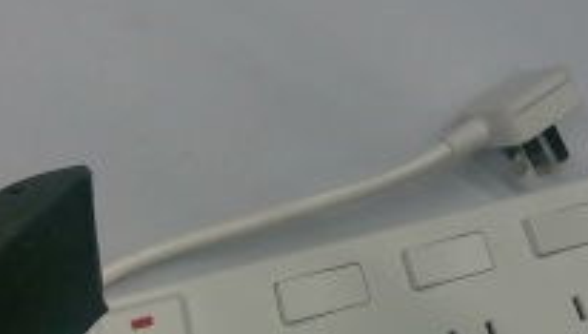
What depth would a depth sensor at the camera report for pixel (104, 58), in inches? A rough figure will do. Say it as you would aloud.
Ten inches.
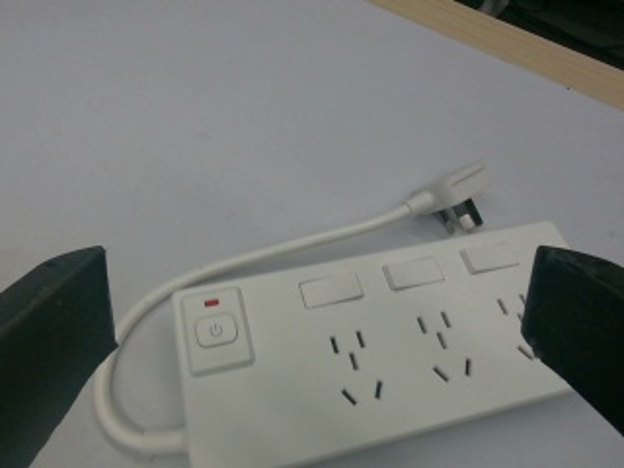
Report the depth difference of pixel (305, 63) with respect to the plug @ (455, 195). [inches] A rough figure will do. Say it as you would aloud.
Four inches.
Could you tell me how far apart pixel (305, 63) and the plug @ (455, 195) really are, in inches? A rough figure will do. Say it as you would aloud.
Seven inches.
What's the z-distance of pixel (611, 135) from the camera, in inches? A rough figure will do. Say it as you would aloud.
Thirteen inches.
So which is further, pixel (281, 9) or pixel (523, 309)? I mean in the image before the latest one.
Pixel (281, 9).
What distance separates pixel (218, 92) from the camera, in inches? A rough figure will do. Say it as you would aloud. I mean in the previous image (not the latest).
Ten inches.
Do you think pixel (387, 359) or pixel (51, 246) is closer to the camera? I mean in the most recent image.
Pixel (387, 359).
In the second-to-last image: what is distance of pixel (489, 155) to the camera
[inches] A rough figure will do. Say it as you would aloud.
Ten inches.
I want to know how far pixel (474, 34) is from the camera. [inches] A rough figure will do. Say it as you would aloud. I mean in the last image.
Fifteen inches.
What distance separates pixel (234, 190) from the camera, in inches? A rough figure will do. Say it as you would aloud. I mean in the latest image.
Ten inches.
